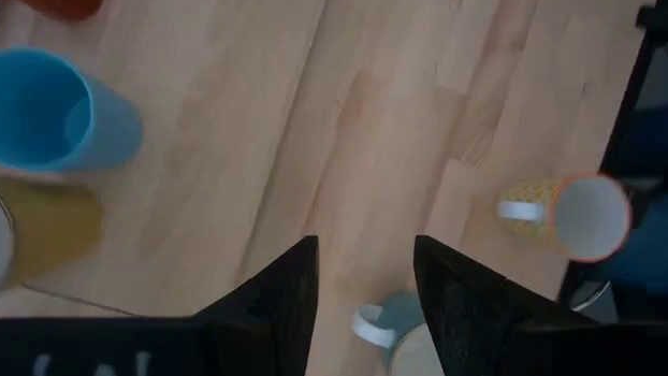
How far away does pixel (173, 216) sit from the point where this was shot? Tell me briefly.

The distance between the lens and pixel (173, 216) is 0.352 m.

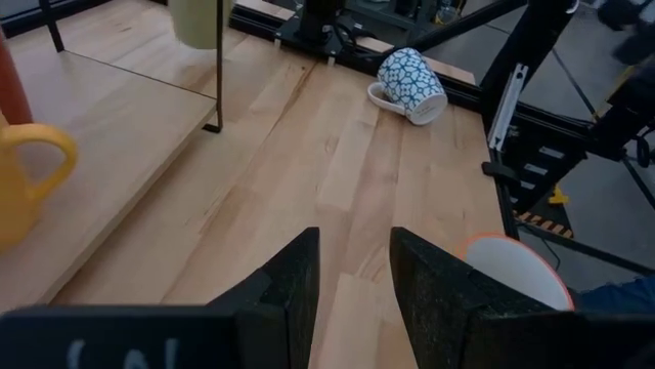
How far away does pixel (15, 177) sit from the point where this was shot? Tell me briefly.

The distance between the lens and pixel (15, 177) is 0.203 m.

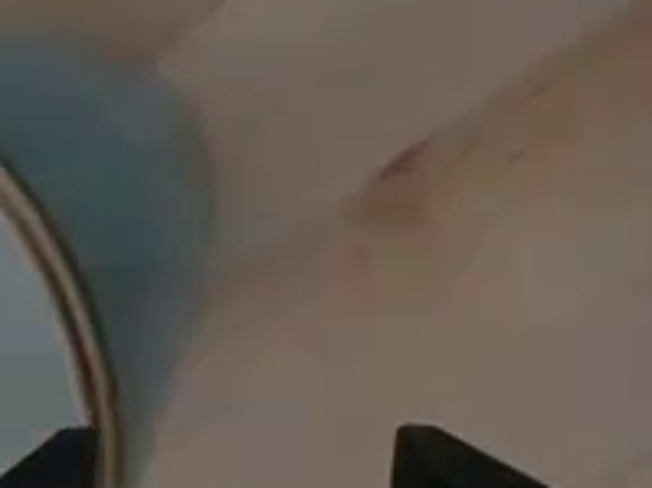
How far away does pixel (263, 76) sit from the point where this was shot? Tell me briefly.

The distance between the lens and pixel (263, 76) is 0.216 m.

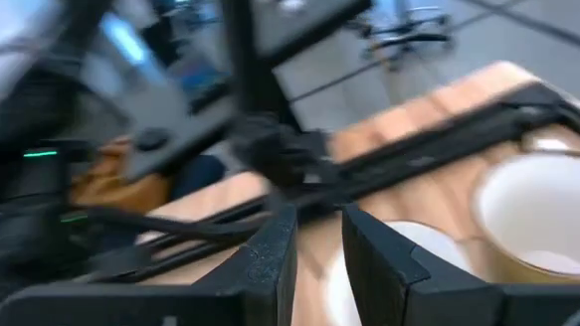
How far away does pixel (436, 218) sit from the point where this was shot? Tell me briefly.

The distance between the lens and pixel (436, 218) is 0.420 m.

